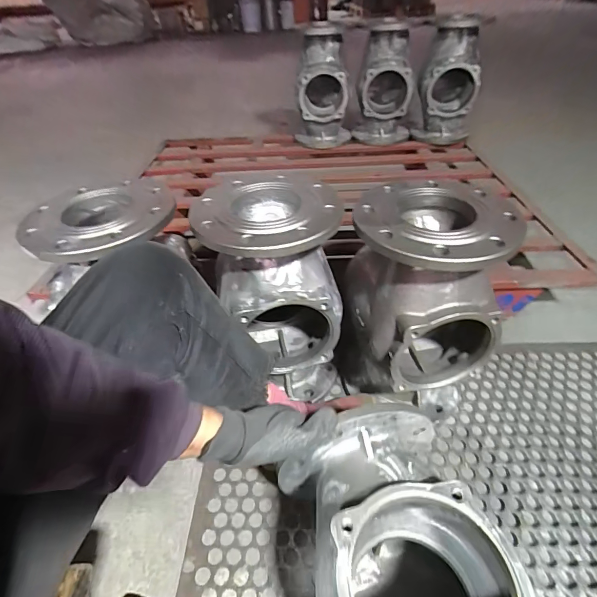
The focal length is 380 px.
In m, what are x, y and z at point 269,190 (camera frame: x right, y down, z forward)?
(-0.045, -0.168, 0.583)

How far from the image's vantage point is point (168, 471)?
2.025 ft

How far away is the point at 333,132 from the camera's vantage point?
1.456m

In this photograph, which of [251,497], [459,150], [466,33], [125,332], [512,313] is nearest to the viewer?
[125,332]

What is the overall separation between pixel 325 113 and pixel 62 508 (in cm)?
147.9

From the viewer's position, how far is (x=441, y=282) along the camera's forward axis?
1.590 ft

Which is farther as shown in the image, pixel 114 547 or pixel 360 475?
pixel 114 547

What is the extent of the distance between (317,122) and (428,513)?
4.381ft

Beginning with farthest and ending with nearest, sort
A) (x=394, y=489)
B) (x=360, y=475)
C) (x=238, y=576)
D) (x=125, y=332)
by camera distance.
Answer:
(x=238, y=576)
(x=360, y=475)
(x=394, y=489)
(x=125, y=332)

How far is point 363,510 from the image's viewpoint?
36.9cm

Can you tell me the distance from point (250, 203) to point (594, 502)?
2.238 ft

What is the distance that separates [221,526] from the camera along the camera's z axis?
1.839 ft

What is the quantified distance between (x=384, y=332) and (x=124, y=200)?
45.0 cm

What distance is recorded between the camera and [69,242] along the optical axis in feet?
1.610

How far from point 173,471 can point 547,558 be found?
1.822 feet

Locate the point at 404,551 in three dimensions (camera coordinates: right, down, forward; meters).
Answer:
(0.142, 0.338, 0.504)

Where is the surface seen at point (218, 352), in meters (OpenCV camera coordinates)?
(-0.093, 0.062, 0.437)

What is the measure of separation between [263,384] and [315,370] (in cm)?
21.8

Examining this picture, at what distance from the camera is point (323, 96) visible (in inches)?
56.96

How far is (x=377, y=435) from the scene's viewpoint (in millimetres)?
461

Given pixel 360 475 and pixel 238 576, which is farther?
pixel 238 576

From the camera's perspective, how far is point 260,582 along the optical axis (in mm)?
508

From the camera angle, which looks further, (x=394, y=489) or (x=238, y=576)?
(x=238, y=576)
